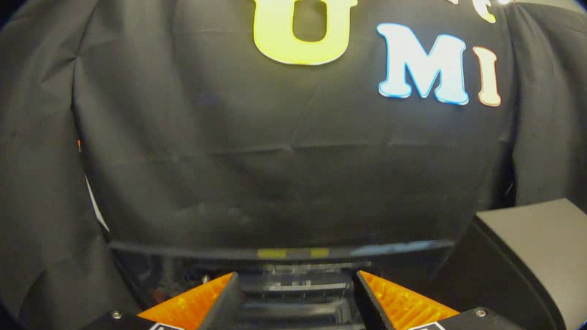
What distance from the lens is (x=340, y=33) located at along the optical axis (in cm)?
59.6

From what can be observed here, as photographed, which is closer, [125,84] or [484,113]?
[125,84]

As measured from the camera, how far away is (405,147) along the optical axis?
0.711m

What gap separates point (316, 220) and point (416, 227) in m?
0.411

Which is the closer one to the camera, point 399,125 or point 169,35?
point 169,35

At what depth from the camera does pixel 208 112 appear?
1.948 ft

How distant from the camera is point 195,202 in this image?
63.9 cm

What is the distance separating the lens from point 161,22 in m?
0.457

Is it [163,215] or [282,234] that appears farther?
[282,234]

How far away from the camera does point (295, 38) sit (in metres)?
0.585

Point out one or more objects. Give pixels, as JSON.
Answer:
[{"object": "grey box-like block", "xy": [531, 264]}]

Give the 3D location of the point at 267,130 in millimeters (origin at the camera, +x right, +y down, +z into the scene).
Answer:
(-70, -107, 642)

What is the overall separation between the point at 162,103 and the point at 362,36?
0.610 m

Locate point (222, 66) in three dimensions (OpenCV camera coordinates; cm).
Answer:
(-19.0, -30.1, 56.6)

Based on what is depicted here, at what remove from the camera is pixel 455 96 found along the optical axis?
0.679 meters

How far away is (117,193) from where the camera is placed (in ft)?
1.785

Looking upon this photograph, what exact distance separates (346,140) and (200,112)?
1.374 feet

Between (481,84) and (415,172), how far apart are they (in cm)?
52.1
